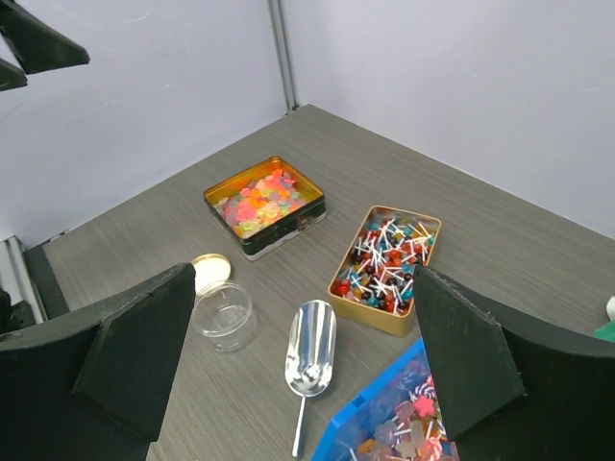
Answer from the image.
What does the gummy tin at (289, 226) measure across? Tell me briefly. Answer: The gummy tin at (289, 226): about 18.7cm.
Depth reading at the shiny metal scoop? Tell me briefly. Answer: That's 45.5cm.
